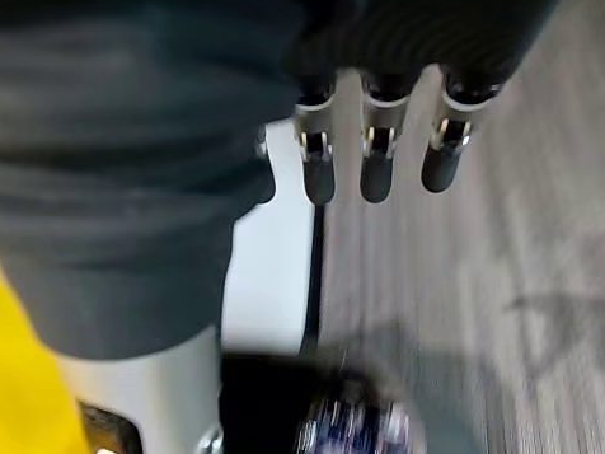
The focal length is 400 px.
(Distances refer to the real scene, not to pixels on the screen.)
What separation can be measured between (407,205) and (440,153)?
23.67 inches

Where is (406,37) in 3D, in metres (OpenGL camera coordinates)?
(0.018, 0.033, -0.076)

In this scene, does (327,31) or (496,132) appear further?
(496,132)

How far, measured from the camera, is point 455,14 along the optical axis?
0.243 feet

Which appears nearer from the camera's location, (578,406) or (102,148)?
(102,148)

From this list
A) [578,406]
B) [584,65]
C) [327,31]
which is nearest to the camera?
[327,31]

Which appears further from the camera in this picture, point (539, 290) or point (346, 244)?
point (346, 244)

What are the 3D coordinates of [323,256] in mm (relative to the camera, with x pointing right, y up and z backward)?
(42, -58, -792)

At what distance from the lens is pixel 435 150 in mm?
167

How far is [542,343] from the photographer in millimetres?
545

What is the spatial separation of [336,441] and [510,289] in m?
0.343

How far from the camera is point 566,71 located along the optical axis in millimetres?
718

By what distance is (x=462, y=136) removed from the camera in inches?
6.16

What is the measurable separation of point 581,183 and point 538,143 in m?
0.101

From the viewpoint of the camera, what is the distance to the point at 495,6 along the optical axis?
74 millimetres

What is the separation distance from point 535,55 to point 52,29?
89.2 cm

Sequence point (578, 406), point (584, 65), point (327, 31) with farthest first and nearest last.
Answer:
point (584, 65), point (578, 406), point (327, 31)

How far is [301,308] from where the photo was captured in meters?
0.747

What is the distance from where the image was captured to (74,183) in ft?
0.148

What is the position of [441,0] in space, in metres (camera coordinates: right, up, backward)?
(0.023, 0.037, -0.071)

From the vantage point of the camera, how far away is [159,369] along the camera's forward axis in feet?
0.174

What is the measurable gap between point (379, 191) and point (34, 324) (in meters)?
0.169
